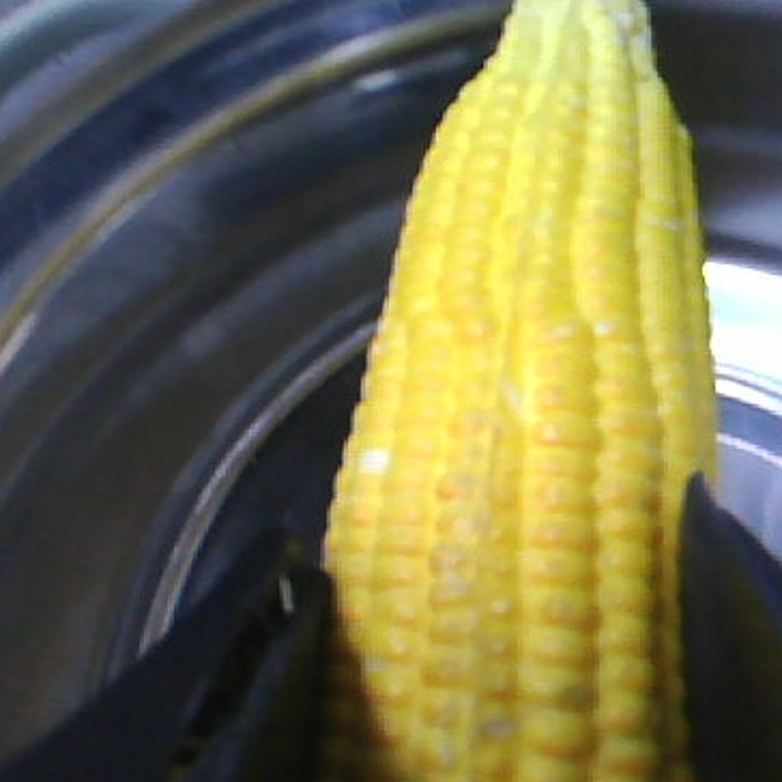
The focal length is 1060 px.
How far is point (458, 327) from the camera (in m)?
0.109
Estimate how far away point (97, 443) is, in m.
0.179
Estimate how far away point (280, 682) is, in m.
0.083
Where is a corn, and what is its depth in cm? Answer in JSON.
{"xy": [533, 432], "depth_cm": 10.0}
